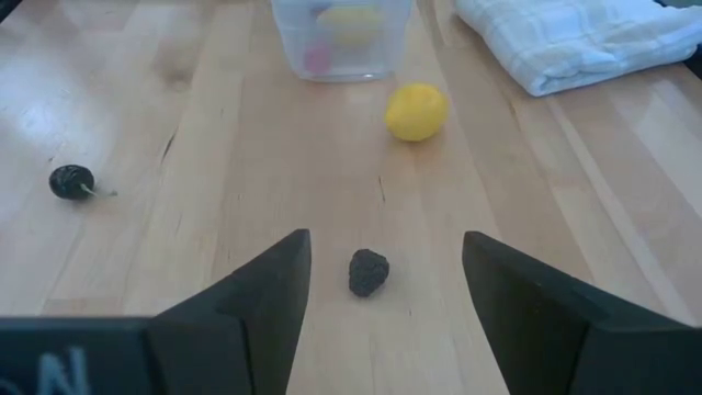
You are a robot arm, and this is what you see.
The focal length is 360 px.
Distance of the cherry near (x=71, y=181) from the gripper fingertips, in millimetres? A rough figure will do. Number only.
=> 242
